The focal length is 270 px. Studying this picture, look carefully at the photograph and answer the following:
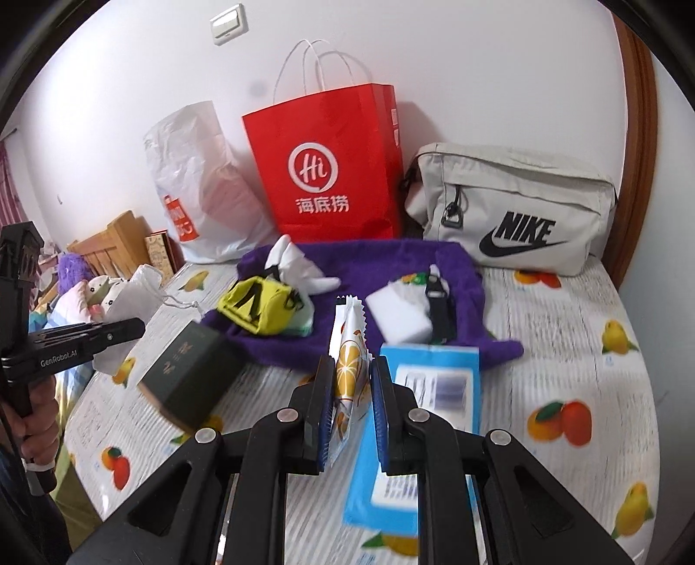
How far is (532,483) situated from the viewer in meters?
0.043

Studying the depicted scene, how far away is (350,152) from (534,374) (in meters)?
0.372

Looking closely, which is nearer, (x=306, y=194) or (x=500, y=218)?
(x=500, y=218)

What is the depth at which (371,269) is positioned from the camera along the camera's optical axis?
1.325 feet

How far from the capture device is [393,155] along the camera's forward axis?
0.377 m

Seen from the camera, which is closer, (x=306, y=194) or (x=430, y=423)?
(x=430, y=423)

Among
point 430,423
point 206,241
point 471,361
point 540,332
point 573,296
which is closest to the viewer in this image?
point 430,423

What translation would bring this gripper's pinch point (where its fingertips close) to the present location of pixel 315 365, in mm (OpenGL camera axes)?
(-41, -37, -145)

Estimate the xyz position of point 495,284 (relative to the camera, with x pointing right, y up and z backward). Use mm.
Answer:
(207, 16, -351)

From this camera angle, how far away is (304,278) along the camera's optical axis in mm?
356

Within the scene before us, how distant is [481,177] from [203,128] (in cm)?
44.6

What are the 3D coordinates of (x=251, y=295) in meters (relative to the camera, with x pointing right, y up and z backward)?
(-0.140, 0.000, -0.350)

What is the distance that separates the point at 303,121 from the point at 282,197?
146mm

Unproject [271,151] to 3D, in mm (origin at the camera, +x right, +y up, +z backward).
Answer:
(-135, 237, -380)

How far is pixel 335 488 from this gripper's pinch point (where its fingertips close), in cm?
15.1

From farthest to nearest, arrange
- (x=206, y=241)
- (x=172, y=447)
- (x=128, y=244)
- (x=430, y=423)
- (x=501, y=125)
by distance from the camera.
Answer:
(x=128, y=244) → (x=206, y=241) → (x=501, y=125) → (x=172, y=447) → (x=430, y=423)

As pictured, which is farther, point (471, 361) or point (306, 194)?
point (306, 194)

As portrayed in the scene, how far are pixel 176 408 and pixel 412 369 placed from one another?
240mm

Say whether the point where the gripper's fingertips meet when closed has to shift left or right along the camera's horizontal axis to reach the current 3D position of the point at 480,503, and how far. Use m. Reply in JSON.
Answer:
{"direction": "right", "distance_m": 0.033}

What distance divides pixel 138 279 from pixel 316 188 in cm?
30.2

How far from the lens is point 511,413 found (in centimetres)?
21.3

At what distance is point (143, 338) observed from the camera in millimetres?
382

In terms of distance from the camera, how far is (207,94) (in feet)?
1.372

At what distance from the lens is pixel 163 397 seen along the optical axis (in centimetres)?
21.4

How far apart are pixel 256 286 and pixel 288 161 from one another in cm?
20.6

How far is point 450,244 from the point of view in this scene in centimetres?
36.5

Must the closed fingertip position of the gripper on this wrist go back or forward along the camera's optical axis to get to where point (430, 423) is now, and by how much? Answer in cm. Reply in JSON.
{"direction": "back", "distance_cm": 5.9}
